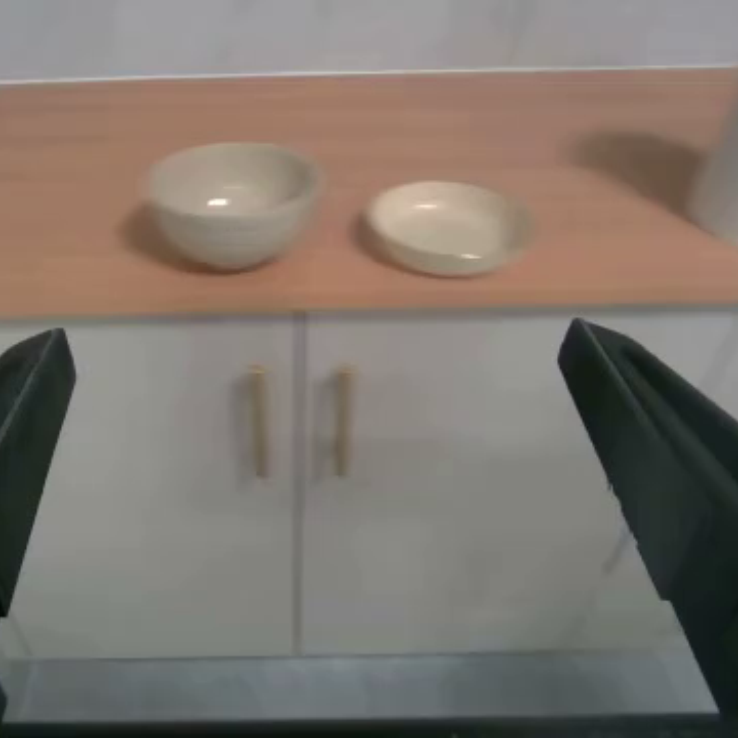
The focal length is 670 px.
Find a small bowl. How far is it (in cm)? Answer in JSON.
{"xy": [234, 191], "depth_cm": 61.0}
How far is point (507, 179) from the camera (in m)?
0.73
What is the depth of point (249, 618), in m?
0.94
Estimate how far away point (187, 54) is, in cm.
95.6
